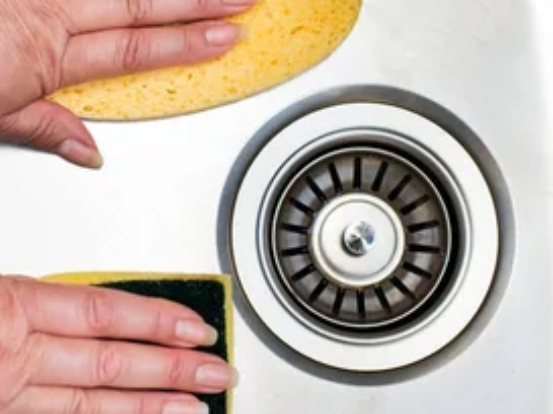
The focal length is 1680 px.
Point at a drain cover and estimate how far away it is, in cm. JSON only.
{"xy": [363, 236], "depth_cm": 69.5}
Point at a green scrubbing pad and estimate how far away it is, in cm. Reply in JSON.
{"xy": [213, 313], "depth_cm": 68.6}
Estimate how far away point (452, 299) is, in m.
0.692
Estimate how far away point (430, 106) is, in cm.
70.8
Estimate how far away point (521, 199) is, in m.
0.702
